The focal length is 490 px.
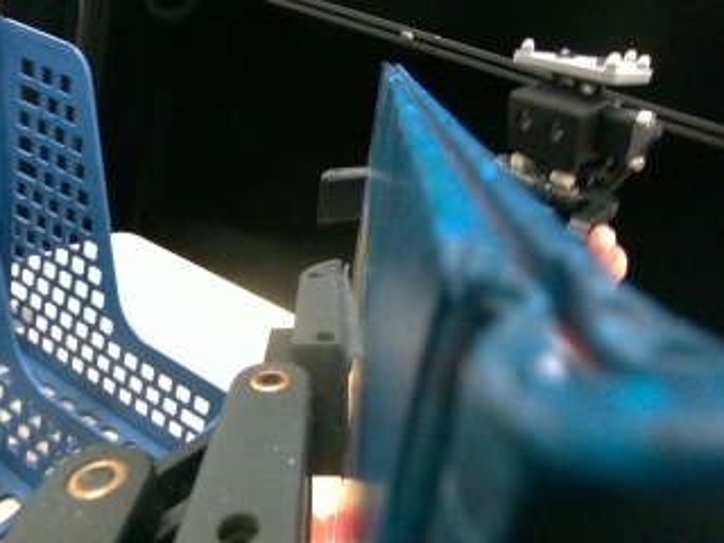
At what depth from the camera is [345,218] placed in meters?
0.239

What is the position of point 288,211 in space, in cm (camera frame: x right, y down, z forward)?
(-21.5, -17.4, 141.2)

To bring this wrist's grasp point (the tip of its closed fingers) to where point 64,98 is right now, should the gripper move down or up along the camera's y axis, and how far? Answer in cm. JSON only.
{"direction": "up", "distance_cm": 12.7}

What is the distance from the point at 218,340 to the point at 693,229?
1.046 meters

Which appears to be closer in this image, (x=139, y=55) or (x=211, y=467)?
(x=211, y=467)

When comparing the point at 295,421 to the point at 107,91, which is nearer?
the point at 295,421

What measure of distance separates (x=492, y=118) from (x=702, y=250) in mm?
532

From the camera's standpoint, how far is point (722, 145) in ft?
3.408

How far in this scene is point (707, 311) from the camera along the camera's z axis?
1.138 metres

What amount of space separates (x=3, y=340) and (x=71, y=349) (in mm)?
114

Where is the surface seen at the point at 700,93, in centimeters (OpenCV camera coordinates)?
(67.9, -35.9, 103.5)

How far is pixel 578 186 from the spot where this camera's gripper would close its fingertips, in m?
0.177

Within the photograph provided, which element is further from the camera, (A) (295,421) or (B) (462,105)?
(B) (462,105)

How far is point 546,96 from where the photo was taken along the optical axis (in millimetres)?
249

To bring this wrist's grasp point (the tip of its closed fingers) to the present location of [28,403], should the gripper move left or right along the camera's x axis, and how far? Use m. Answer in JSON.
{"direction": "left", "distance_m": 0.208}

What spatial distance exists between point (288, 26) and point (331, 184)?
1.211 meters

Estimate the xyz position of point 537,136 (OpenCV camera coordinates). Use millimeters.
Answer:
(87, -68, 253)

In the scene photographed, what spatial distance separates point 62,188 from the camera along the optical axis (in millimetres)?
353

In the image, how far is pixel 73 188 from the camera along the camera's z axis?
0.343m

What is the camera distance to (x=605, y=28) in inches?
41.65

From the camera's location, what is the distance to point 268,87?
1326mm

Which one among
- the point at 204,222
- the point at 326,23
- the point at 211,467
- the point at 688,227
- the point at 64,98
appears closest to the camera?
the point at 211,467

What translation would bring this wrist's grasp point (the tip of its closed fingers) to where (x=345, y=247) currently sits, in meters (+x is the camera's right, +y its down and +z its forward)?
(-0.052, -0.074, 1.271)

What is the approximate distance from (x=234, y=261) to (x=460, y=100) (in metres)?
0.813

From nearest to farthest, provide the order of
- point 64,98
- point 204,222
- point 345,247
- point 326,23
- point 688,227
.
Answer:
point 64,98 → point 688,227 → point 326,23 → point 345,247 → point 204,222

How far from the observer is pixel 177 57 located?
1394 mm

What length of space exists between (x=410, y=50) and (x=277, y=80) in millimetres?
368
